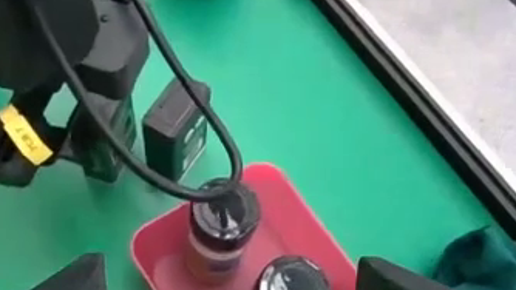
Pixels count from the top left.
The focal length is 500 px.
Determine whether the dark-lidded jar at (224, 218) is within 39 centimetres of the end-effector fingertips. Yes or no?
Yes.
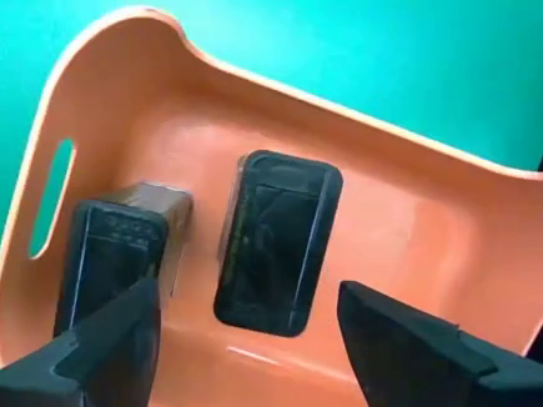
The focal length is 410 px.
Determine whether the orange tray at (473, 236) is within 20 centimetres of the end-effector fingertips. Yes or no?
Yes.
